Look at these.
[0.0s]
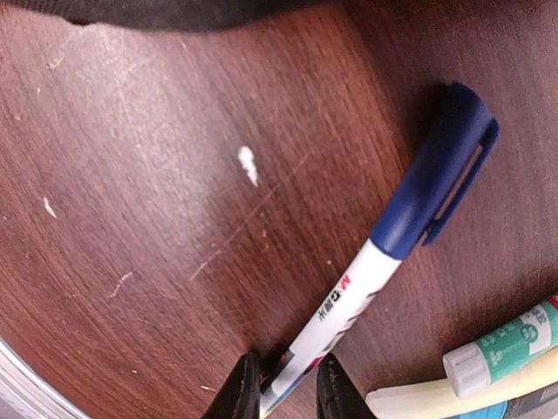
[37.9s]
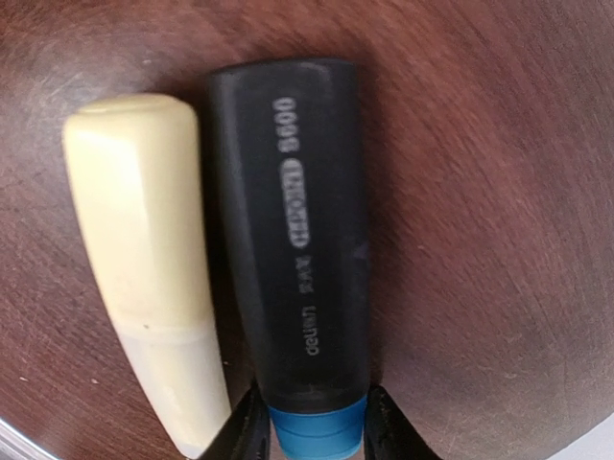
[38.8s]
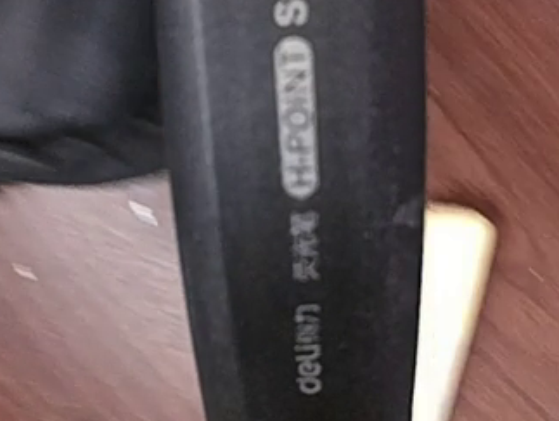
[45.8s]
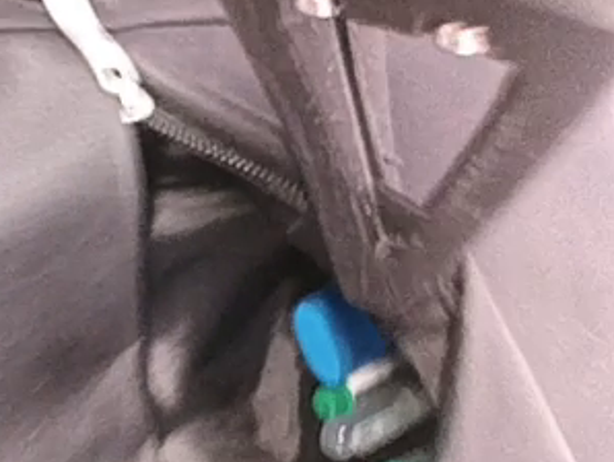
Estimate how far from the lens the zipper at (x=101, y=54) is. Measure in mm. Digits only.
151
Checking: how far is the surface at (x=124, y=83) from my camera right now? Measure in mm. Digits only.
153
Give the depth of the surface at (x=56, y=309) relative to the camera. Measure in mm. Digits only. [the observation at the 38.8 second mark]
238
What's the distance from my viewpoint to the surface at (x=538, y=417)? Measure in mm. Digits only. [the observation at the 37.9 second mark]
113
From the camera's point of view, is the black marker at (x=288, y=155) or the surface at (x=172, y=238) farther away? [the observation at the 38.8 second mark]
surface at (x=172, y=238)
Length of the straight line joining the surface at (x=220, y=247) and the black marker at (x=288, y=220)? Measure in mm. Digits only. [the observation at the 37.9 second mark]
22
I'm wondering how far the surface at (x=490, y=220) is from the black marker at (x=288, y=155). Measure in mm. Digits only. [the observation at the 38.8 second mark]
171
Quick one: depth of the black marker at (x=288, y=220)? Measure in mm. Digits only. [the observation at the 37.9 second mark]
53
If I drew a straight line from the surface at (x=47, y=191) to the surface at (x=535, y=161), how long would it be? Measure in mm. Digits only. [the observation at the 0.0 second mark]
144
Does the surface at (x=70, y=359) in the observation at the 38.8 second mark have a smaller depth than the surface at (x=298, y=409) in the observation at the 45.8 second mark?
No.
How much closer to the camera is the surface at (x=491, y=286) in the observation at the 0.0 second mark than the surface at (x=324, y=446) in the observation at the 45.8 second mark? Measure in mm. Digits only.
113
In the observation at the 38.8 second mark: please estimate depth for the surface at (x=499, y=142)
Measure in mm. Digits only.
198
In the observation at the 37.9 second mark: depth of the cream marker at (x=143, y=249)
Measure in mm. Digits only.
48
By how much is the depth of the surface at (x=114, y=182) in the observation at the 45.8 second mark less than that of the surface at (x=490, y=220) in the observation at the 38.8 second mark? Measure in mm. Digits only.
49
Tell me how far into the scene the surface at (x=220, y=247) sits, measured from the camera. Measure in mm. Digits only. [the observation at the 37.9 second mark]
67
